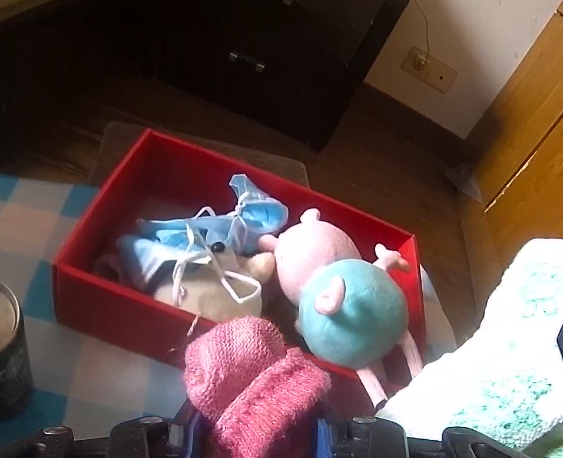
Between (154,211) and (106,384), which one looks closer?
(106,384)

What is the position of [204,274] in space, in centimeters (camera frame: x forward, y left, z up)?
(30.4, 5.4, -3.2)

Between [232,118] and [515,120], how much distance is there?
2.584 feet

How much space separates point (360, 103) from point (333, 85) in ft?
1.360

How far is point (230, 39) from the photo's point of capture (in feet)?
3.279

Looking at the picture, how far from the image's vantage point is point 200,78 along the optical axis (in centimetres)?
108.1

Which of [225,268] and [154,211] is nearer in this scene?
[225,268]

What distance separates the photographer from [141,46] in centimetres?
104.4

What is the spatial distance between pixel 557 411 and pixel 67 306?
296 mm

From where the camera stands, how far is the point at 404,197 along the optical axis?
118.1 centimetres

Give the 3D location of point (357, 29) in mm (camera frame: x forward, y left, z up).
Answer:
(919, -173, 455)

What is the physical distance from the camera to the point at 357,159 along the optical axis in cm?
121.5

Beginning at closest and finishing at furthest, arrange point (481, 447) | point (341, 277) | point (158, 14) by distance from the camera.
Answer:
point (481, 447)
point (341, 277)
point (158, 14)

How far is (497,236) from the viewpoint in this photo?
0.991 meters

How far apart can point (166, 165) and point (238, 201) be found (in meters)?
0.084

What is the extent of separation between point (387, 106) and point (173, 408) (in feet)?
4.286

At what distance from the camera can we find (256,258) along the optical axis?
1.139 feet

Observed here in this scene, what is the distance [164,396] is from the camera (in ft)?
0.969

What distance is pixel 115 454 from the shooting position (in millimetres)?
76

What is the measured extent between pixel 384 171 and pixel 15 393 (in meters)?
1.145

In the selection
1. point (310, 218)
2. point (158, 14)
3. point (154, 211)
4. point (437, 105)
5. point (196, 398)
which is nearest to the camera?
point (196, 398)

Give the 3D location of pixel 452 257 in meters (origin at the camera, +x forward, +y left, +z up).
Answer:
(1.083, -0.443, -0.064)

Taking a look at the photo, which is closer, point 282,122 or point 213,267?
point 213,267
